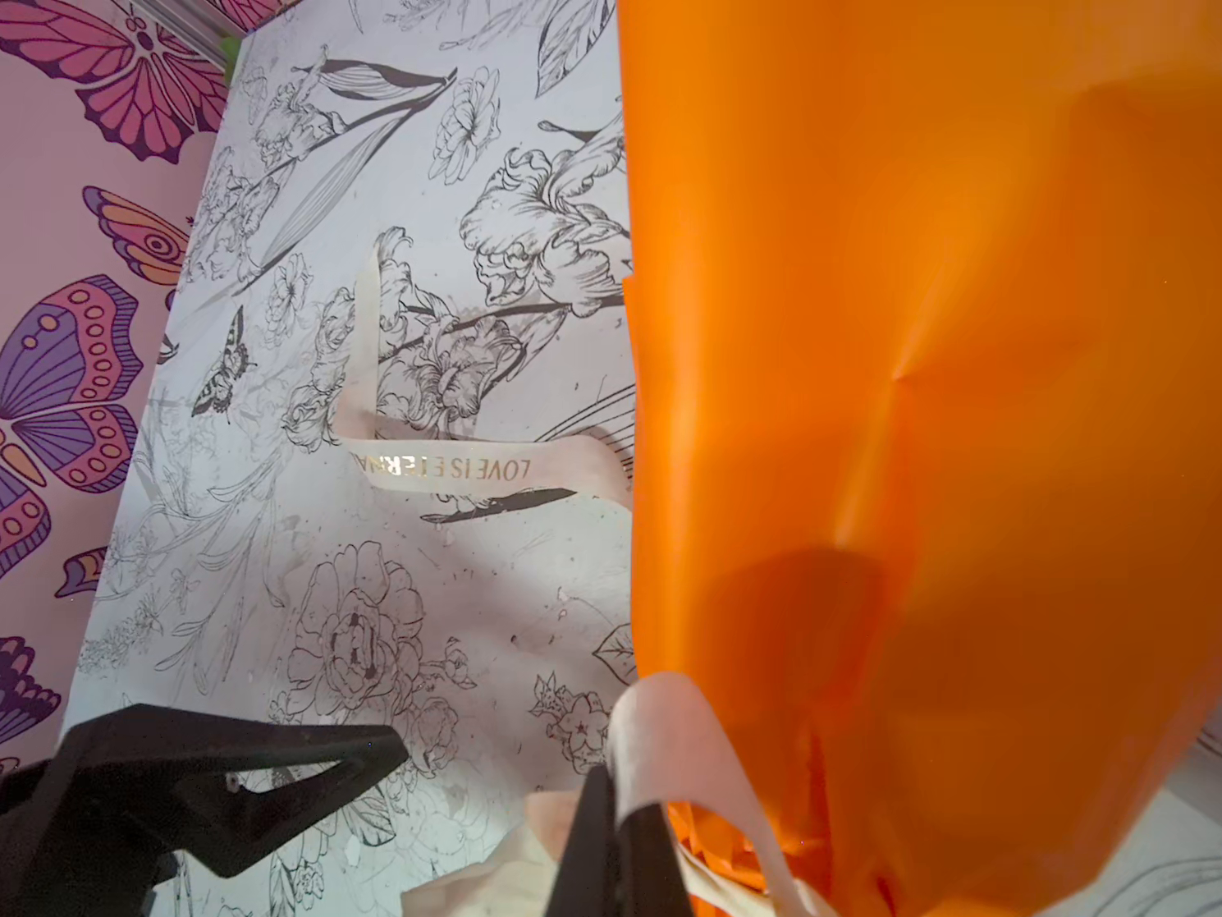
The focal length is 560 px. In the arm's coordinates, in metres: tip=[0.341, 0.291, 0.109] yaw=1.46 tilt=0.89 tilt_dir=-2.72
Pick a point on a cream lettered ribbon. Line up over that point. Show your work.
Cream lettered ribbon: at (489, 469)
Where the gripper would land: (774, 724)
Error right in the image: about -0.123 m
Error up in the image: about 0.096 m
Image right, in the arm's axes = (cos(yaw), sin(yaw)) = (cos(1.46), sin(1.46)) = (0.111, 0.994)
Image up, in the arm's axes = (-sin(yaw), cos(yaw)) = (-0.994, 0.111)
Move = error right * image right + error up * image up = -0.123 * (0.111, 0.994) + 0.096 * (-0.994, 0.111) = (-0.109, -0.112) m
Goal = tip + move = (0.341, 0.291) + (-0.109, -0.112) = (0.232, 0.179) m
Distance to move = sqrt((-0.109)^2 + (-0.112)^2) = 0.156 m
Lined up to begin with (within 0.02 m)? 0.156 >= 0.02, so no
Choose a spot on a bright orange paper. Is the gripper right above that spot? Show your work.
Bright orange paper: at (1009, 234)
Where the gripper would land: (774, 724)
Error right in the image: about 0.069 m
Error up in the image: about 0.081 m
Image right, in the arm's axes = (cos(yaw), sin(yaw)) = (cos(1.46), sin(1.46)) = (0.111, 0.994)
Image up, in the arm's axes = (-sin(yaw), cos(yaw)) = (-0.994, 0.111)
Move = error right * image right + error up * image up = 0.069 * (0.111, 0.994) + 0.081 * (-0.994, 0.111) = (-0.073, 0.078) m
Goal = tip + move = (0.341, 0.291) + (-0.073, 0.078) = (0.268, 0.369) m
Distance to move = sqrt((-0.073)^2 + 0.078^2) = 0.107 m
Lined up (within 0.02 m)? 0.107 >= 0.02, so no
